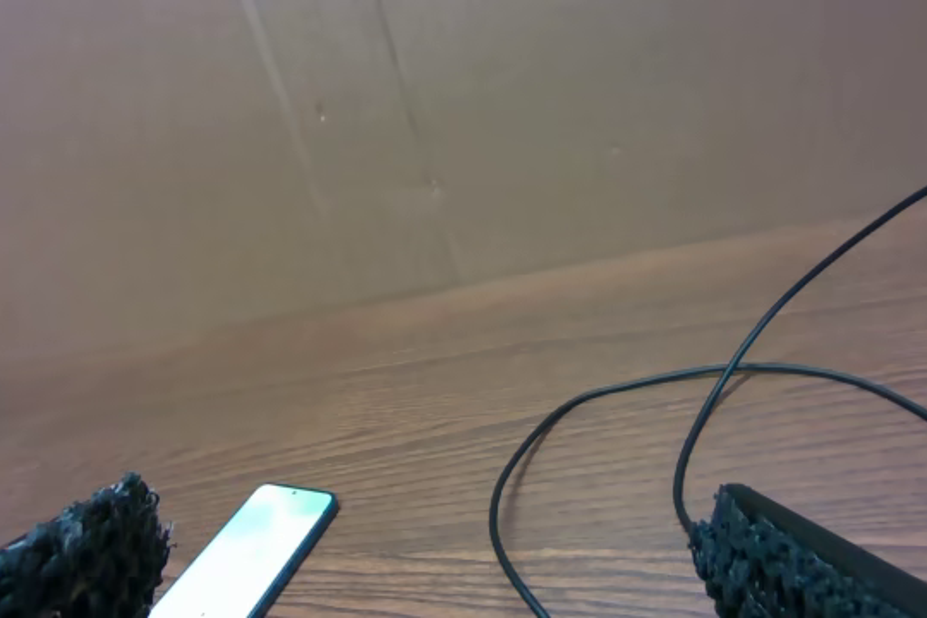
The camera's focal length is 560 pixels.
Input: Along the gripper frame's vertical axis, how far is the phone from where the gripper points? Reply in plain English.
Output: 22.0 cm down relative to the gripper axis.
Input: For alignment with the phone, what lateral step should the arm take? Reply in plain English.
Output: Looks like 13.0 cm to the left.
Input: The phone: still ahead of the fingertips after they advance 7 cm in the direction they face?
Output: Yes
